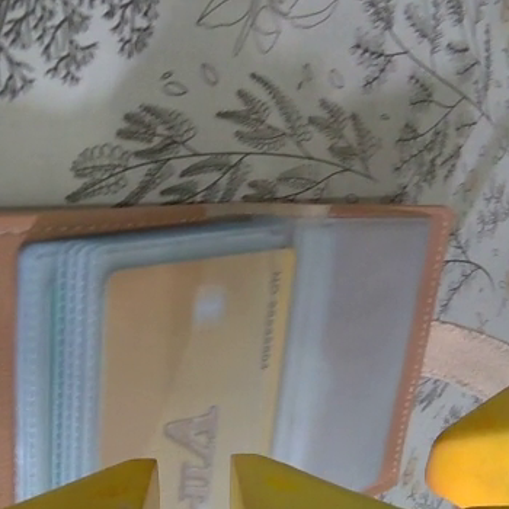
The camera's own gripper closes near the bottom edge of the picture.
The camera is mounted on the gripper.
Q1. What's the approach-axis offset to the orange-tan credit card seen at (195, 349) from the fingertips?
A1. 3.2 cm

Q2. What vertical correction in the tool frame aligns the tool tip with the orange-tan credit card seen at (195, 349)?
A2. Up 0.6 cm

